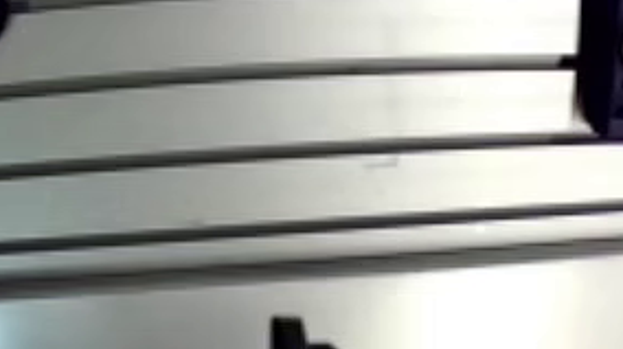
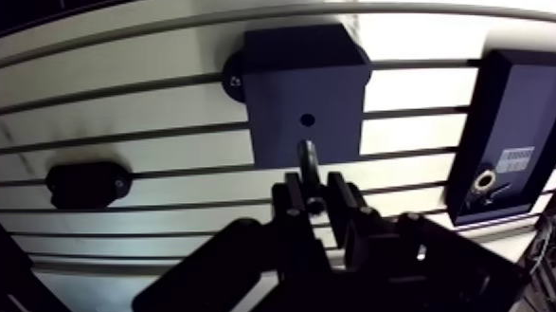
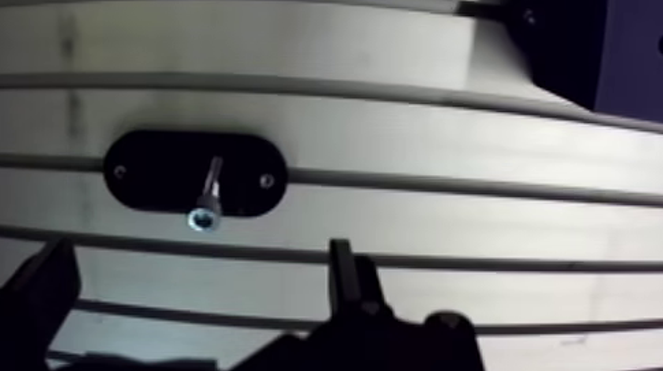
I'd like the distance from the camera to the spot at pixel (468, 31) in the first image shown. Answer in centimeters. 49.3 cm
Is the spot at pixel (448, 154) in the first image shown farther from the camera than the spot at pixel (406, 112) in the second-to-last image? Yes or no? Yes
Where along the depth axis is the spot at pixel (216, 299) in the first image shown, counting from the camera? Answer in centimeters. 52.2 cm
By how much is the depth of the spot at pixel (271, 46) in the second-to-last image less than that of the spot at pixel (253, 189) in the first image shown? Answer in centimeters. 27.7 cm
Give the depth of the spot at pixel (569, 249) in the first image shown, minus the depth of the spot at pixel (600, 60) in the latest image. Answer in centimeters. 35.2 cm
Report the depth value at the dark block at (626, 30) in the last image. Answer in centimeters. 19.9 cm
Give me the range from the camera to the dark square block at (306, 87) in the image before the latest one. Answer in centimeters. 21.4 cm
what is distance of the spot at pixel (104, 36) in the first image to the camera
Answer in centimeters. 46.2 cm
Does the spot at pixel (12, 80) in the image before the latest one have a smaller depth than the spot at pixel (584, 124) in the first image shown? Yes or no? Yes
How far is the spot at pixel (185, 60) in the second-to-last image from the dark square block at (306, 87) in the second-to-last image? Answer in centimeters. 11.2 cm
